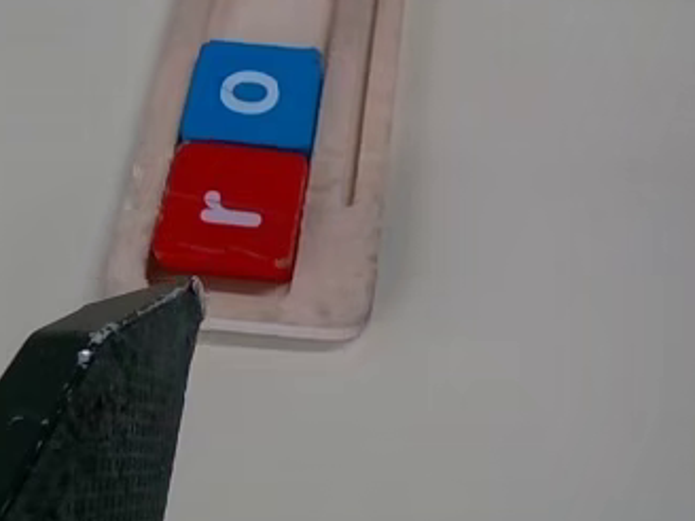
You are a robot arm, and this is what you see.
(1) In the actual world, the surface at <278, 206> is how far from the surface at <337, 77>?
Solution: The distance is about 0.041m.
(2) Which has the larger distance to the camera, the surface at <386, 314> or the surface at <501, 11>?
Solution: The surface at <501, 11>, it's more distant.
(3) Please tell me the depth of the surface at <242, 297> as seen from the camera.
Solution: It's about 0.180m away.
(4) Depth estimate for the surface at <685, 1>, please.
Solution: The camera is 0.230m from the surface at <685, 1>.
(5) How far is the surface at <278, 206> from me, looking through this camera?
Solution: 0.186m from the camera.
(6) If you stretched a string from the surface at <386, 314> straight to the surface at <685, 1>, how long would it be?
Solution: roughly 0.132m
